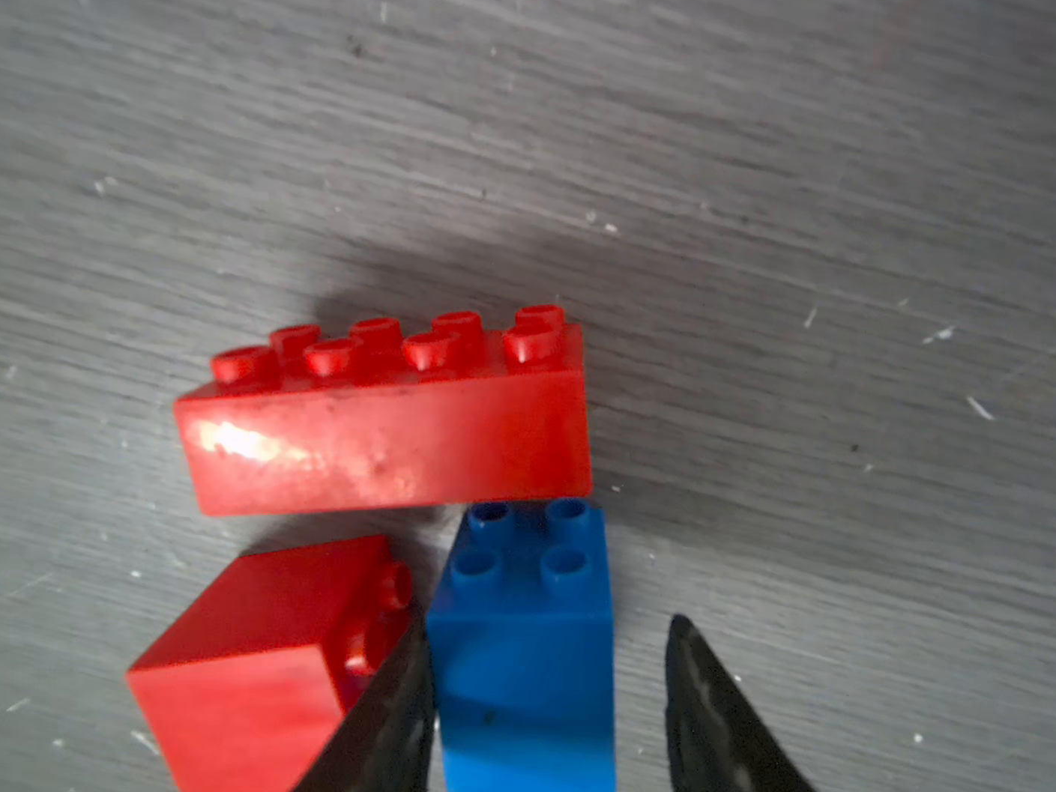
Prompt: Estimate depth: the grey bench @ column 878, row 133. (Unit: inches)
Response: It's 3.6 in away.

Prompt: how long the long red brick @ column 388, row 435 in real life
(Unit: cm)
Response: It's about 6.4 cm long.

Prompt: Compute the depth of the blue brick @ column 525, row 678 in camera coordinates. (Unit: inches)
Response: I'd say 3.1 in.

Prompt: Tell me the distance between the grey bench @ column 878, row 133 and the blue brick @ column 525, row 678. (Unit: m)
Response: 0.107 m

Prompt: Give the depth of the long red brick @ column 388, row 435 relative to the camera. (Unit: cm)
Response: It's roughly 8.0 cm from the lens.

